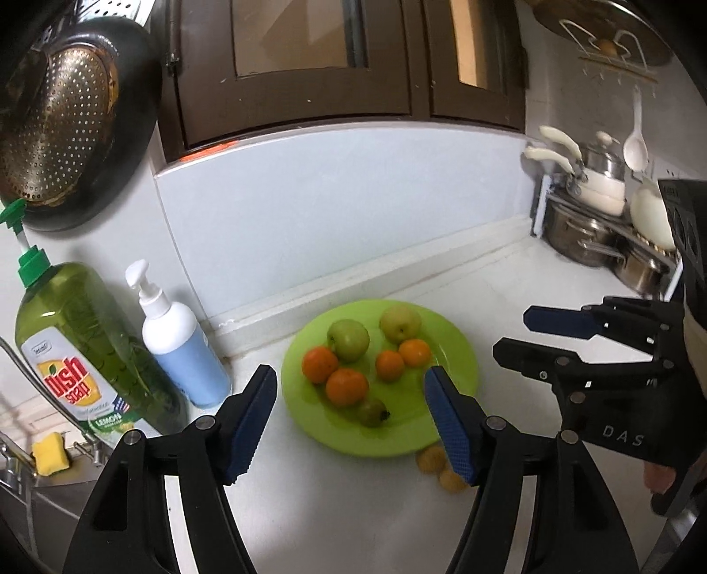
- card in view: No
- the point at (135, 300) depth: 0.244m
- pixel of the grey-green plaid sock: No grey-green plaid sock in this image
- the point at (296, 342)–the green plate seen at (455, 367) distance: 0.192m
